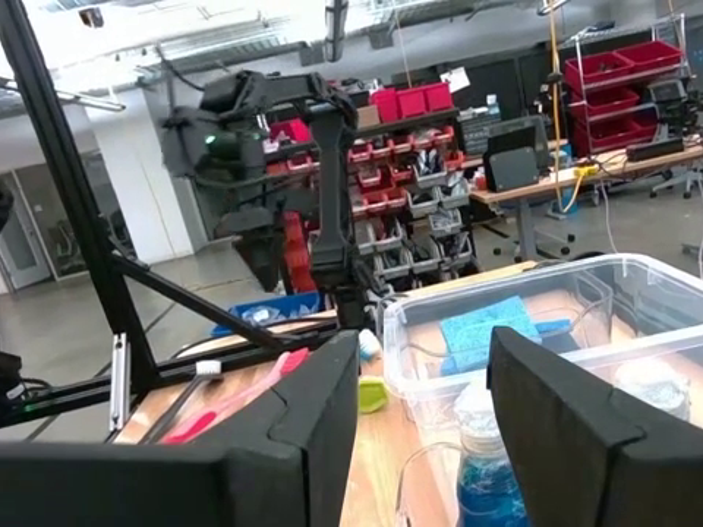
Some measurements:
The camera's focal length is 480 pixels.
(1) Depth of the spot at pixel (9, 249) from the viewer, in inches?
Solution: About 202.0 in
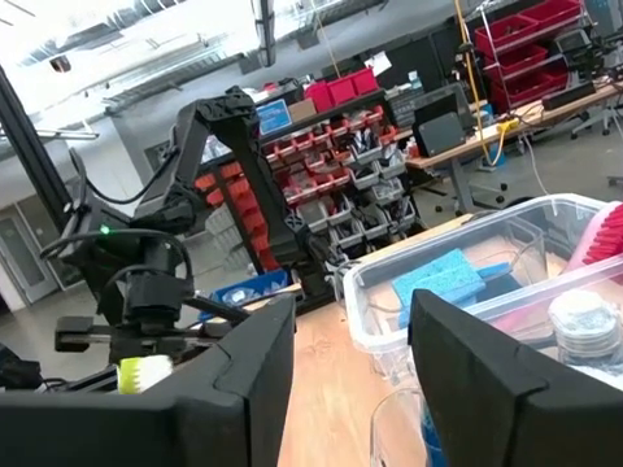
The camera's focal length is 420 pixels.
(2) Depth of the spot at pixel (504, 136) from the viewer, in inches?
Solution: About 91.0 in
